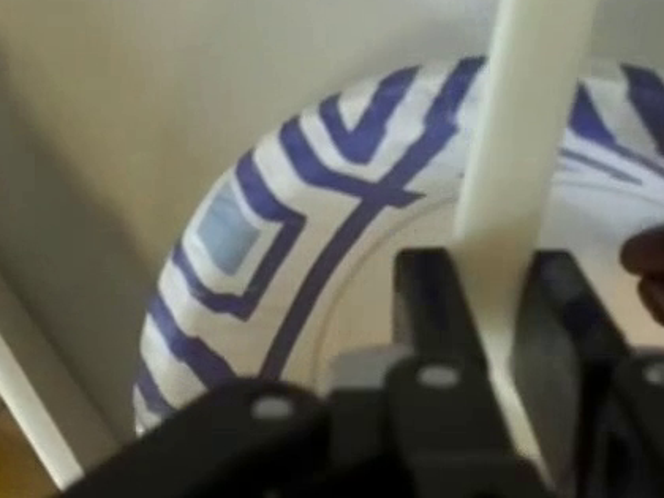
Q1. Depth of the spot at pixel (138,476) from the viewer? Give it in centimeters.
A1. Around 10.8 centimeters.

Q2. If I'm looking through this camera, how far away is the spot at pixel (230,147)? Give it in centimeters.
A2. Around 23.7 centimeters.

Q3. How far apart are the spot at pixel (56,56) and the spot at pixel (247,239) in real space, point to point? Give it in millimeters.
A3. Around 80 millimeters.

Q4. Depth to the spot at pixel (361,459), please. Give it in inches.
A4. Around 4.8 inches.

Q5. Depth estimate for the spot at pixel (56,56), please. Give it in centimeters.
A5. Around 24.9 centimeters.

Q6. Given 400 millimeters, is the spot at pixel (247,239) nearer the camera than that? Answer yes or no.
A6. Yes.

